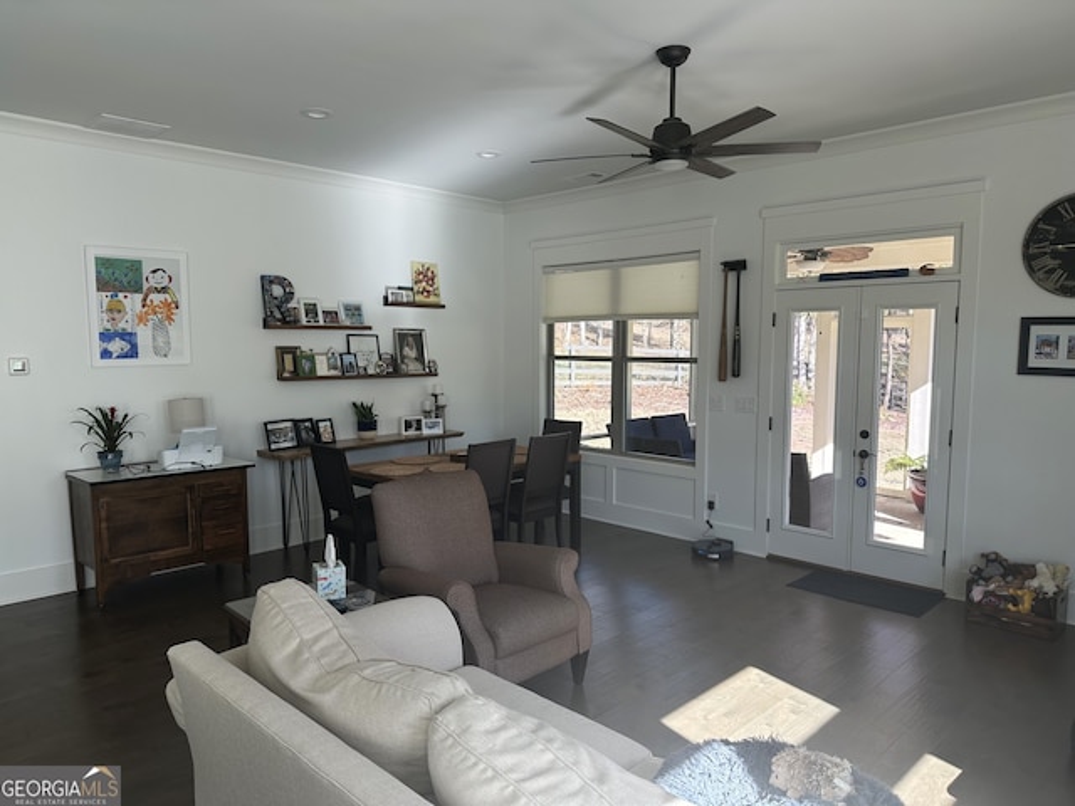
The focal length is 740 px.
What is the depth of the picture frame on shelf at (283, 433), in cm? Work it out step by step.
Edge pixels: (264, 435), (297, 435)
Physical size ≈ 24.4 cm
Size in the image = 297 − 264 = 33 px
Distance = focal length × physical size / size in the image = 740 × 24.4 / 33 = 547.2 cm
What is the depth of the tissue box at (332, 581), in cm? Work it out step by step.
Edge pixels: (337, 560), (337, 600)
Physical size ≈ 15.3 cm
Size in the image = 600 − 560 = 40 px
Distance = focal length × physical size / size in the image = 740 × 15.3 / 40 = 283.1 cm
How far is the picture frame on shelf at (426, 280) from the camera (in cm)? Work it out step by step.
Edge pixels: (423, 261), (428, 306)
Physical size ≈ 39.7 cm
Size in the image = √((428 − 423)² + (306 − 261)²) = 45 px
Distance = focal length × physical size / size in the image = 740 × 39.7 / 45 = 652.8 cm
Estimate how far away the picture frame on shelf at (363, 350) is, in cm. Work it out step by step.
Edge pixels: (363, 332), (363, 373)
Physical size ≈ 34.3 cm
Size in the image = 373 − 332 = 41 px
Distance = focal length × physical size / size in the image = 740 × 34.3 / 41 = 619.1 cm
